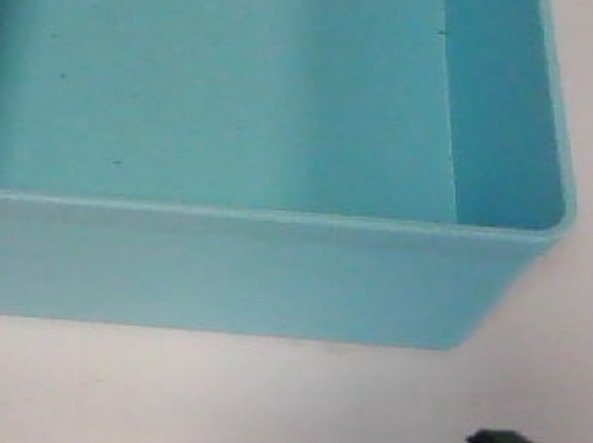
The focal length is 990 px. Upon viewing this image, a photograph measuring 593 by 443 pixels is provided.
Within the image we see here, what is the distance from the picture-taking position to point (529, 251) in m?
0.33

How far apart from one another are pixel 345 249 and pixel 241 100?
14.9 centimetres

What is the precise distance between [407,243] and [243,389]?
10.6 cm

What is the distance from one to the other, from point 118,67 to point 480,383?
214 millimetres

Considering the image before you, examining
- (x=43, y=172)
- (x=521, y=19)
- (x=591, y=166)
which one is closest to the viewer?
(x=521, y=19)

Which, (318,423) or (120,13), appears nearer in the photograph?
(318,423)

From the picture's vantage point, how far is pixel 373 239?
1.060 ft

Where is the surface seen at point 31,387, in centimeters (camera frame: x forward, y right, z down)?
(38.1, -10.4, 6.5)

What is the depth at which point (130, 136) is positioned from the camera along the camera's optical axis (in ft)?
1.45

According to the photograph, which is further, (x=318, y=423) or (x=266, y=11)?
(x=266, y=11)

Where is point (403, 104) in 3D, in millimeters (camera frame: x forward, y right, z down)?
(465, 48, -53)

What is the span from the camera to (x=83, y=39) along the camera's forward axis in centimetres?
46.7

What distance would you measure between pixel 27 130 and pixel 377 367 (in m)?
0.18

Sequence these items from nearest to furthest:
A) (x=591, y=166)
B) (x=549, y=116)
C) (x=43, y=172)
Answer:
(x=549, y=116), (x=43, y=172), (x=591, y=166)

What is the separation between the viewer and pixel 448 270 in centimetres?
34.1

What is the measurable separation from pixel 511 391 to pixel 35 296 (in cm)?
19.2

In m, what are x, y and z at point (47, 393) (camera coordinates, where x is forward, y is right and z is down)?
(0.381, -0.097, 0.067)

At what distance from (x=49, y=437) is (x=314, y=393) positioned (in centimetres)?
10.5

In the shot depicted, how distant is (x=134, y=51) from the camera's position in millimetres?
466

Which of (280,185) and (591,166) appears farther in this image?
(591,166)

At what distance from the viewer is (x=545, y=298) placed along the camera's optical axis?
431 millimetres

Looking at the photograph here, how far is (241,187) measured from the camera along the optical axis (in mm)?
434

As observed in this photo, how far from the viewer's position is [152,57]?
46.6 centimetres
